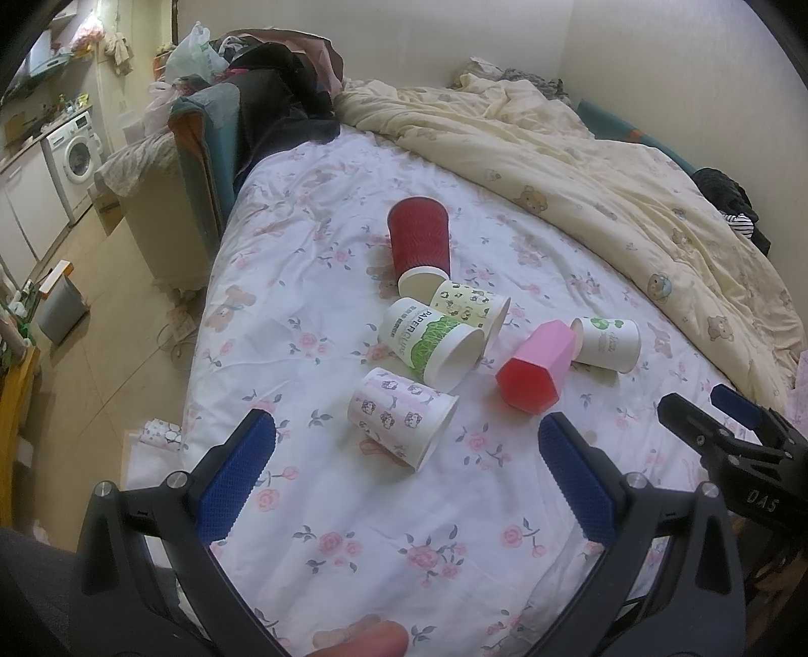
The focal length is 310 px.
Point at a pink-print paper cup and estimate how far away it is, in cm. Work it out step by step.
Position in the image: (397, 411)
Edge pixels: (380, 445), (416, 382)
Span in the image = sqrt((416 - 380)^2 + (445 - 382)^2) = 73 px
Actual span: about 5.7 cm
Distance = focal length * actual span / span in the image = 310 * 5.7 / 73 = 24.2 cm
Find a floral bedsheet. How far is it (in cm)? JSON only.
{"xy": [469, 551], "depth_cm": 20.1}
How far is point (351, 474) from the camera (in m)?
0.234
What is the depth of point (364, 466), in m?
0.241
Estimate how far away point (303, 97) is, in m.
0.831
